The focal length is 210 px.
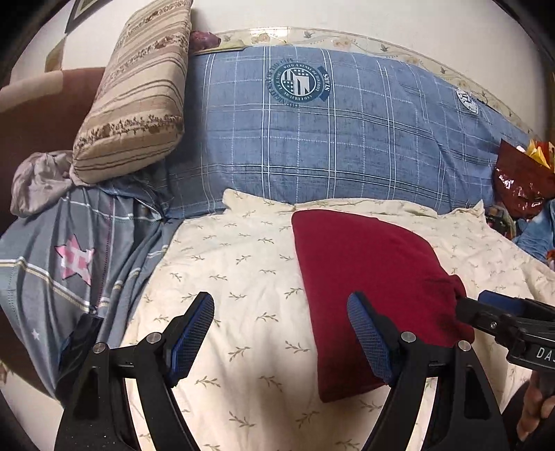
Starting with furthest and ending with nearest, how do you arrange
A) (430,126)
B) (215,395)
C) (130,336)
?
(430,126) > (130,336) > (215,395)

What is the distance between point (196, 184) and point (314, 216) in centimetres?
31.5

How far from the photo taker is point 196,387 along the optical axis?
0.159 meters

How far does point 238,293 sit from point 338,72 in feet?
1.795

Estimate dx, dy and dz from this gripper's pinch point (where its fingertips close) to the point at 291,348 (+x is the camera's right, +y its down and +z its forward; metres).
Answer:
(0.012, 0.083, 0.070)

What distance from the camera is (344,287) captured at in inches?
8.25

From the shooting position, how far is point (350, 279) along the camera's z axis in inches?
8.55

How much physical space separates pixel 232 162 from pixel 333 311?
39.9 centimetres

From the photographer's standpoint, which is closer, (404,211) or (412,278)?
(412,278)

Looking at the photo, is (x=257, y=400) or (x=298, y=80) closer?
(x=257, y=400)

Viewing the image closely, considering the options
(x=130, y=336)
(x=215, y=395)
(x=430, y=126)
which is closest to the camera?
(x=215, y=395)

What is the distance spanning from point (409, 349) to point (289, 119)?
496mm

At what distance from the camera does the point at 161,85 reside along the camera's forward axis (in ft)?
0.894

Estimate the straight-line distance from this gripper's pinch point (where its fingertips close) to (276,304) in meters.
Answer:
0.127

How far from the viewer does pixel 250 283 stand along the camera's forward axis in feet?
0.909

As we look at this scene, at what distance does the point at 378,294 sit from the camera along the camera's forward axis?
199 millimetres

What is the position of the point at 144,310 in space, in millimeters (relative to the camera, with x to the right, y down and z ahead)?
(-187, 102, 237)

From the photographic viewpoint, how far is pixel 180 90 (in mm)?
333

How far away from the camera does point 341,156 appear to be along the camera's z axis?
0.459m

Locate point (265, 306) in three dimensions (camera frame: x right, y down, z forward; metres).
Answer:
(-0.017, 0.084, 0.246)

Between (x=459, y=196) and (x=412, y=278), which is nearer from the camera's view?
(x=412, y=278)

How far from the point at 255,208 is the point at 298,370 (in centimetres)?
35.3

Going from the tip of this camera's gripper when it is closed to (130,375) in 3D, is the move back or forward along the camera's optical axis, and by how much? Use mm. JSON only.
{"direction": "back", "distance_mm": 75}

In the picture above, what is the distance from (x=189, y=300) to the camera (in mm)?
250

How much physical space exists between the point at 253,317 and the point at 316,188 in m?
0.340

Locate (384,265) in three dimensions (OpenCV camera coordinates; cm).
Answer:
(12.3, 3.5, 22.9)

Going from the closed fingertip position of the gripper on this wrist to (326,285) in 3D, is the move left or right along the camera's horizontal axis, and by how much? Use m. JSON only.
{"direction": "right", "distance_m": 0.048}
